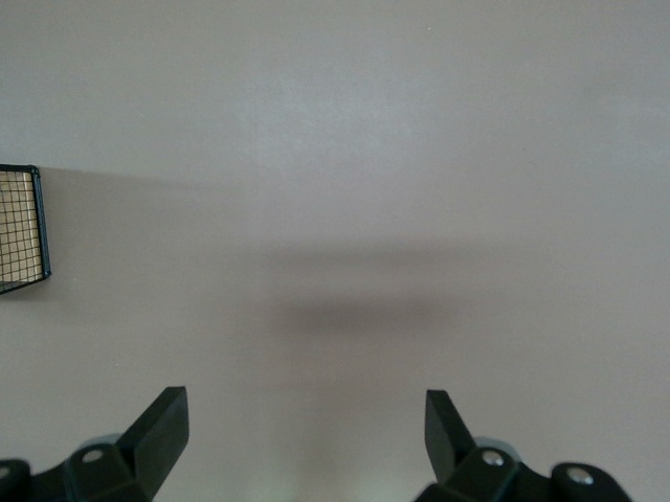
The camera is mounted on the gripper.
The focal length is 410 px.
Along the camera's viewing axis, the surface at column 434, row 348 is 58.5cm out.
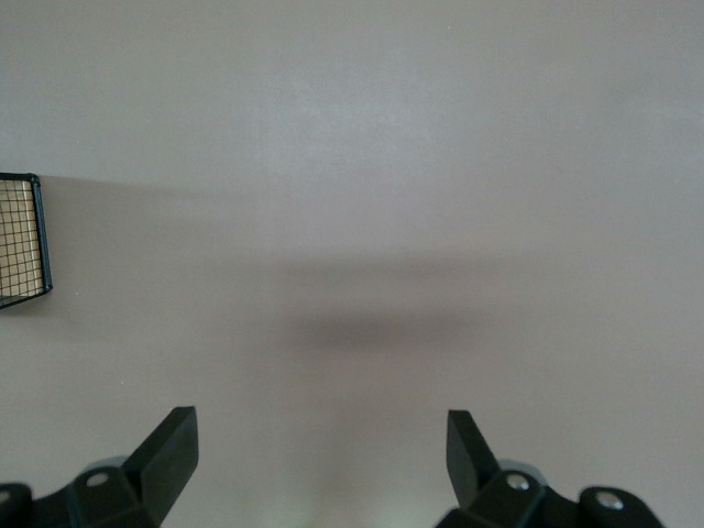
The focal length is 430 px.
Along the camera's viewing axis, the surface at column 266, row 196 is 54.7cm out.
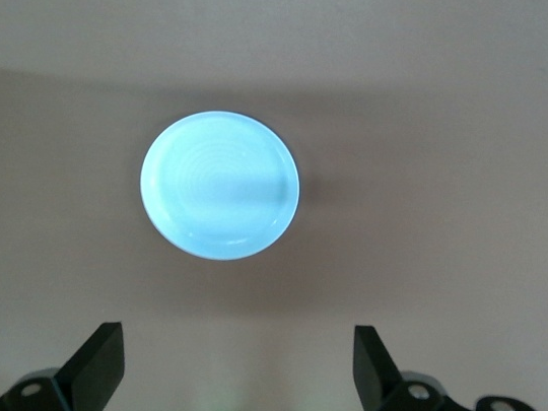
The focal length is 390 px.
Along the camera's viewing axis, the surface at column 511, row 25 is 40.7cm out.
